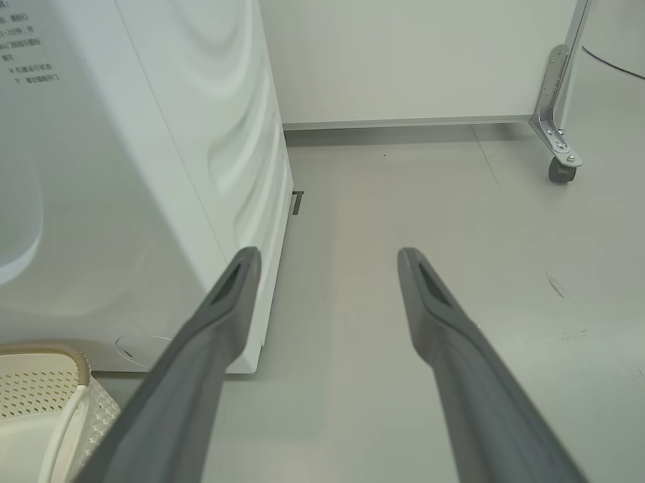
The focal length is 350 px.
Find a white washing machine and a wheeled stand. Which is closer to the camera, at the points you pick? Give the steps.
White washing machine: at (72, 80), depth ~ 20.3 cm
Wheeled stand: at (567, 160), depth ~ 69.1 cm
Compare the depths: 20.3 < 69.1
Closer: white washing machine
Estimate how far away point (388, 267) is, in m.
0.62
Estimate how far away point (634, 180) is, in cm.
70.3
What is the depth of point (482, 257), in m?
0.61
